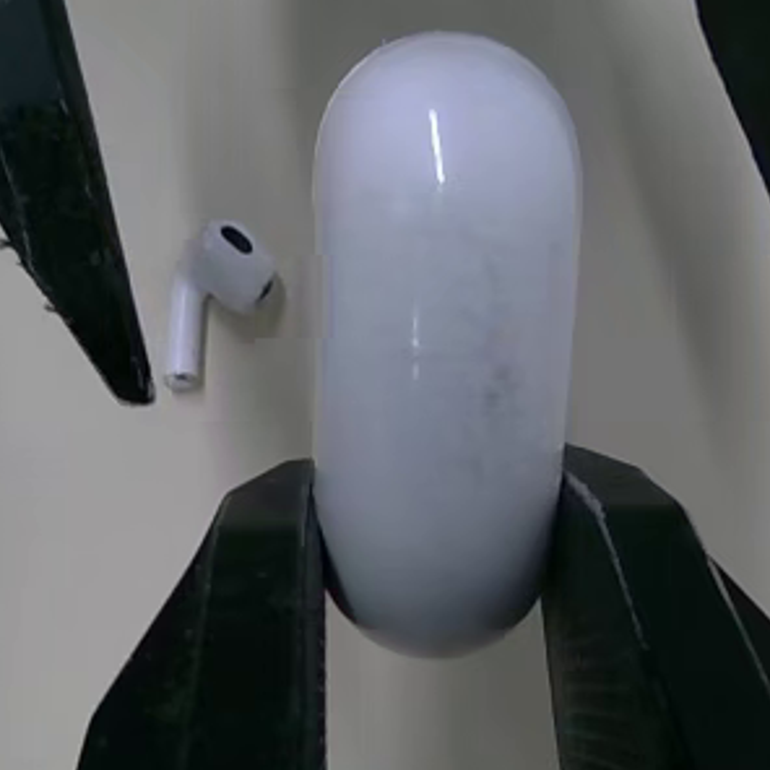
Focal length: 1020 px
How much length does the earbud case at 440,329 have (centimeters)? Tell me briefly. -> The longest side of the earbud case at 440,329 is approximately 5.0 cm.
